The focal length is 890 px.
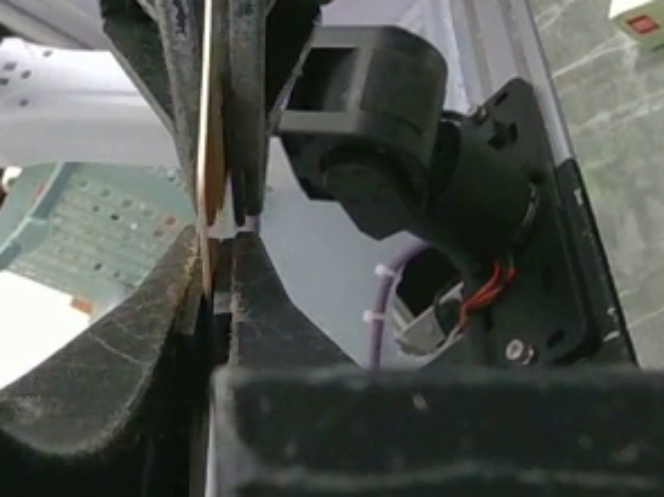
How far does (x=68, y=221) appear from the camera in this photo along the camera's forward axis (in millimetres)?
834

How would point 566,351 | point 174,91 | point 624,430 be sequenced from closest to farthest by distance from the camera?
point 624,430 → point 174,91 → point 566,351

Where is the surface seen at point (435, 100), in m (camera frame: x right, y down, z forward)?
(0.050, -0.072, 0.430)

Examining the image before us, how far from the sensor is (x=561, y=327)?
1.400ft

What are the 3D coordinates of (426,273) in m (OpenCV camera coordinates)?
(0.057, 0.014, 0.552)

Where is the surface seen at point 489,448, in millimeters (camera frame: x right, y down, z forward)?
(6, 7, 34)

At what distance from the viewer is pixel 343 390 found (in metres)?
0.035

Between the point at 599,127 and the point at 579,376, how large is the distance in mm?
468

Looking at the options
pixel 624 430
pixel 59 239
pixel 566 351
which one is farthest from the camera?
pixel 59 239

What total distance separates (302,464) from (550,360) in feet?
1.325

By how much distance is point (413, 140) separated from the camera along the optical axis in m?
0.416

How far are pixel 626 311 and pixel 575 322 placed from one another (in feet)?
0.076

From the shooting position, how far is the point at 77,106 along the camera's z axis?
377 millimetres

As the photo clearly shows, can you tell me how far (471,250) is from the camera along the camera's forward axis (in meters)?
0.473

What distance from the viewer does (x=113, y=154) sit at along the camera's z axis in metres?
0.400

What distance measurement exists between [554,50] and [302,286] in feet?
0.865

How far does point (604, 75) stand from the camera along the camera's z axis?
0.493 metres

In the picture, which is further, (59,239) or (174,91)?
(59,239)

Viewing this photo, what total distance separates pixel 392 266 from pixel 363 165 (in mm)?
170

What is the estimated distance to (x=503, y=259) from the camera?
47.3 cm

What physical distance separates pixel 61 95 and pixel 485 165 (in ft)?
0.700

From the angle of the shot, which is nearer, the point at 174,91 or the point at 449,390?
the point at 449,390
